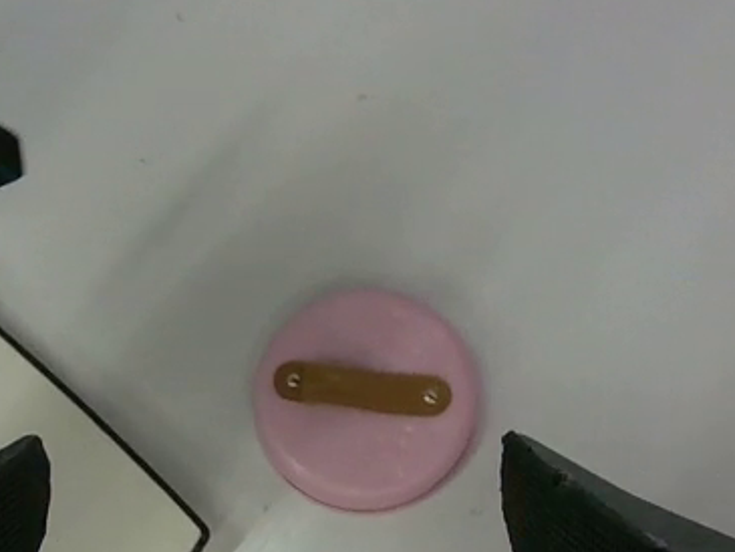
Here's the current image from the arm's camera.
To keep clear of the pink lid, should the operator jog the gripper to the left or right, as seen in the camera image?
Left
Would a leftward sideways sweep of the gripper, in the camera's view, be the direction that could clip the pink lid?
No
